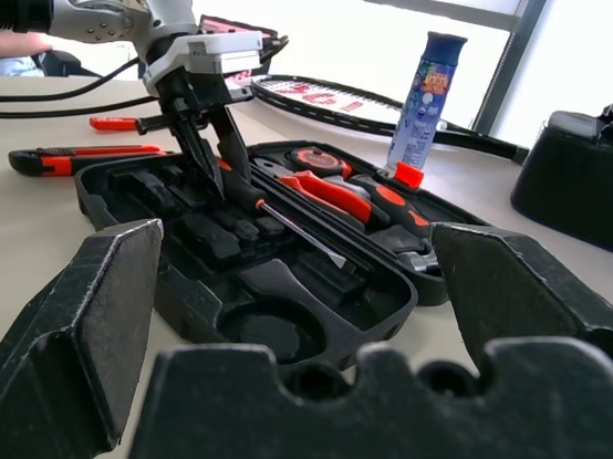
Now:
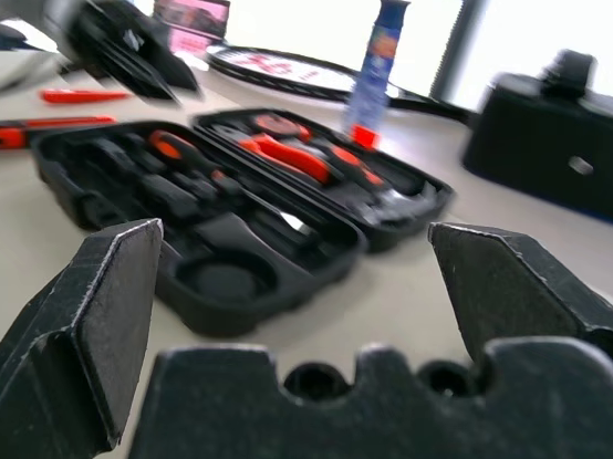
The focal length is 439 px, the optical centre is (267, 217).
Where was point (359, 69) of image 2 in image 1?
[403, 101]
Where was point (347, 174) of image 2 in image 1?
[393, 215]
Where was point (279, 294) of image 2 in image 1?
[326, 350]
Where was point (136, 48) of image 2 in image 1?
moved
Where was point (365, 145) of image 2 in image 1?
[411, 184]
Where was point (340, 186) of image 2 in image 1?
[385, 229]
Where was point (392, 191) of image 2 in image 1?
hidden
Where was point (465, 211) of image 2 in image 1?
hidden
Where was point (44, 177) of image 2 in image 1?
[85, 209]
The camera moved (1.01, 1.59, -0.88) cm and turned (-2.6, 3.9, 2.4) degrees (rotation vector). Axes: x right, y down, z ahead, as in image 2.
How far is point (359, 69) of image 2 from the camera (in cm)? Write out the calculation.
In image 1: (403, 101)
Lens distortion: small
With the camera's turn undone = (403, 101) rotated by (2.6, -3.9, -2.4) degrees = (367, 77)
Parallax in x = 367 - 359 = 8 px, too small to triangulate
Depth by eye ≈ 51.2 cm
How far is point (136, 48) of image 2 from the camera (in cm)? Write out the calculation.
In image 1: it moved, so can't triangulate
Depth by eye ≈ 34.7 cm
